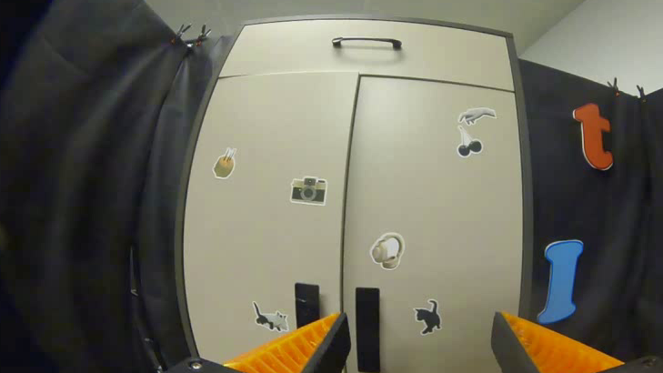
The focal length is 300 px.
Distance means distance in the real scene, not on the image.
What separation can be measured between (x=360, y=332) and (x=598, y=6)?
1.872 meters

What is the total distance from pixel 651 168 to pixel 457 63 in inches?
26.07

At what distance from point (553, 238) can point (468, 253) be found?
16.42 inches

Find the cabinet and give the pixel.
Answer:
(355, 239)

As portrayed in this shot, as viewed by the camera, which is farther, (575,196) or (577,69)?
(577,69)

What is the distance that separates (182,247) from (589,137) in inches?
36.49

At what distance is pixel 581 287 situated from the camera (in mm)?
461

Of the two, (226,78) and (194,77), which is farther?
(194,77)

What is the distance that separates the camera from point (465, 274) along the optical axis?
0.309 m

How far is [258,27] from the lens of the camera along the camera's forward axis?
0.450 m

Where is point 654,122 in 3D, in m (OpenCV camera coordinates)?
(0.866, -0.224, 0.407)

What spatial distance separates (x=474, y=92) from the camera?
0.357 meters

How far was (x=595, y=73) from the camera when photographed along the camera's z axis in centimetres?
82.1

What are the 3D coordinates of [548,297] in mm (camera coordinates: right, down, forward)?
(487, 309, 494)

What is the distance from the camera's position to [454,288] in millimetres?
308

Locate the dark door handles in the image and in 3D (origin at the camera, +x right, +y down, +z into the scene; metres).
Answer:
[367,330], at (0.032, 0.195, 0.309)

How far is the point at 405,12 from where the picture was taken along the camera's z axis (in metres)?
1.390

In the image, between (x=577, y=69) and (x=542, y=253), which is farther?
(x=577, y=69)

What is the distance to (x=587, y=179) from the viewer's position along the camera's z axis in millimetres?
518
